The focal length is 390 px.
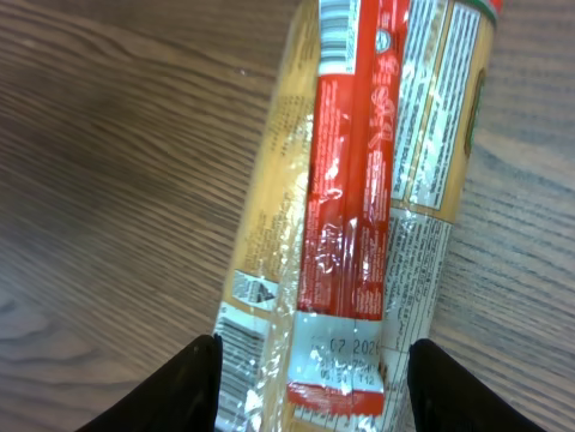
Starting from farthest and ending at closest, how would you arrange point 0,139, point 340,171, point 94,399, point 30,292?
point 0,139, point 30,292, point 94,399, point 340,171

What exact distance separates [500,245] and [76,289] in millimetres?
209

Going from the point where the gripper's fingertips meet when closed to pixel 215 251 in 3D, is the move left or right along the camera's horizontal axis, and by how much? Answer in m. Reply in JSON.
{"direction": "left", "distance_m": 0.042}

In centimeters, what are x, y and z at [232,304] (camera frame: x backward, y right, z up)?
(-15.4, -2.1, -3.4)

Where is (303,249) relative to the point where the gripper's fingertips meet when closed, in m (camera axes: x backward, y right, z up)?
(-0.042, -0.001, 0.023)

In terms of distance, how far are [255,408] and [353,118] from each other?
0.361 ft

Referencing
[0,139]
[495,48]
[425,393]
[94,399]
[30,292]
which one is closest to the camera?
[425,393]

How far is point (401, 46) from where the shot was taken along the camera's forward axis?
13.6 cm

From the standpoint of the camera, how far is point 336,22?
13.7cm

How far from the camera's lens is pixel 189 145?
202mm

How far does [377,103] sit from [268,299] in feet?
0.265

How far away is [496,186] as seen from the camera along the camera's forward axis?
0.154 meters

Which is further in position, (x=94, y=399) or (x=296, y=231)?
(x=94, y=399)

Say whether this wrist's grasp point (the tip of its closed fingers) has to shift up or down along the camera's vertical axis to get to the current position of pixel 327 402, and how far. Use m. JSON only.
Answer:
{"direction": "down", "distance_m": 0.028}

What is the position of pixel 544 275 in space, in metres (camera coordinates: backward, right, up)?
(-0.145, 0.101, -0.023)

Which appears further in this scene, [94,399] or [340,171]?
[94,399]

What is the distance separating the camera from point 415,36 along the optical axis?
0.137 meters

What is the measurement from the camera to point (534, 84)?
154 mm

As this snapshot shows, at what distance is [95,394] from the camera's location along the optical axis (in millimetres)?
201

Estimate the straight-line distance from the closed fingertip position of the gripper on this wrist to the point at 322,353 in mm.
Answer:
38

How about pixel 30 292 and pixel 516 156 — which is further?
pixel 30 292

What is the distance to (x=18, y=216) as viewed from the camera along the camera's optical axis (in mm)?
231

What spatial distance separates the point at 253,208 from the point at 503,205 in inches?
4.03

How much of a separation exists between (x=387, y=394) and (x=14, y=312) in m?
0.205

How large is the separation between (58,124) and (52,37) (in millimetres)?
56

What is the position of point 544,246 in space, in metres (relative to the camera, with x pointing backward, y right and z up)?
(-0.146, 0.102, -0.012)

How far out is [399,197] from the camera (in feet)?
0.446
